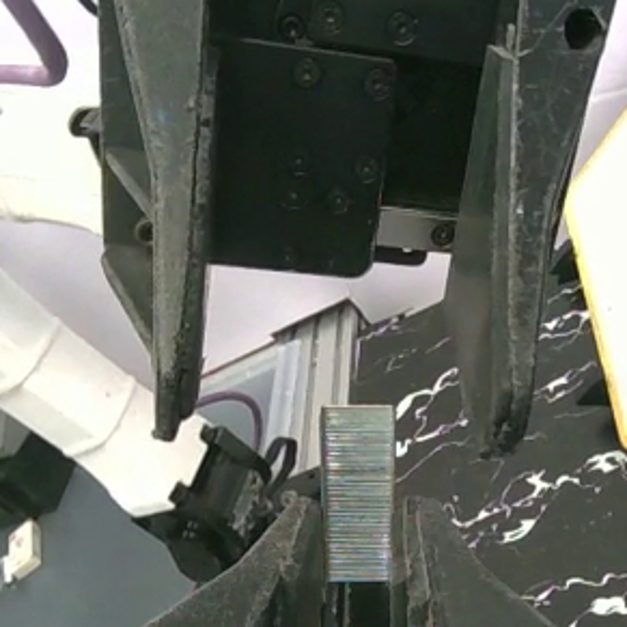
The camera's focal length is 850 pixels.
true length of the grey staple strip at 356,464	31 mm.
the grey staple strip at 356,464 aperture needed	12 mm.
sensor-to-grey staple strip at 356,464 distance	148 mm.
